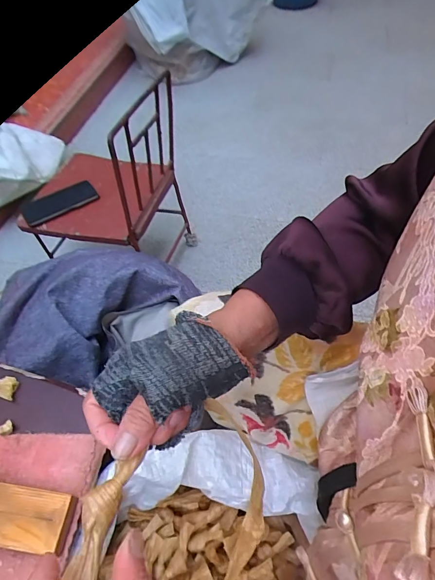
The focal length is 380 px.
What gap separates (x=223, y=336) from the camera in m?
0.260

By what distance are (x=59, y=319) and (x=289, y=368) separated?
0.353 meters

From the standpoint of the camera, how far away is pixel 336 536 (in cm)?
27.5

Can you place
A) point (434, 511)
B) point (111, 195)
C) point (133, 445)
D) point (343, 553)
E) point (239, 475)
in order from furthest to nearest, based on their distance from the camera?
point (111, 195) > point (239, 475) > point (343, 553) > point (133, 445) > point (434, 511)

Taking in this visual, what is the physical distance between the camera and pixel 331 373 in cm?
37.1

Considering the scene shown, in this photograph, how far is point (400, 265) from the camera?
0.768ft

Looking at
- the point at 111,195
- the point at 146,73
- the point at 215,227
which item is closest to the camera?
the point at 111,195

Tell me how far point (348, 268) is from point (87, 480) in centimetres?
31.0

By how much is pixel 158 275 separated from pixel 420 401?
461 millimetres

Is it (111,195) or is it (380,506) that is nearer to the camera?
(380,506)

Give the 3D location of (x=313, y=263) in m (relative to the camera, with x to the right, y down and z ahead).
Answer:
(0.075, -0.020, 0.296)

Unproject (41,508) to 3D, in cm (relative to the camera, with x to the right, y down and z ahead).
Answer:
(-15.2, 18.9, 32.9)

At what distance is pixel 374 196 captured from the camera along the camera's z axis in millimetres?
314

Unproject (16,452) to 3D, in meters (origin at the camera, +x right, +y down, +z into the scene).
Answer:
(-0.197, 0.159, 0.372)

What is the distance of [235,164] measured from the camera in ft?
4.539

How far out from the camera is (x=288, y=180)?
131.3cm

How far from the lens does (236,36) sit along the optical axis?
5.913ft

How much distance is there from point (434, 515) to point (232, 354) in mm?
141

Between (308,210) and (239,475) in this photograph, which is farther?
(308,210)

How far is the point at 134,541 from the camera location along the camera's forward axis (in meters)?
0.205

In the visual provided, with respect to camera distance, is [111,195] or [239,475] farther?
[111,195]

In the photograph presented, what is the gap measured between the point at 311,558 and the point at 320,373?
0.512ft

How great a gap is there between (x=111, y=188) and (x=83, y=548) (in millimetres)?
799
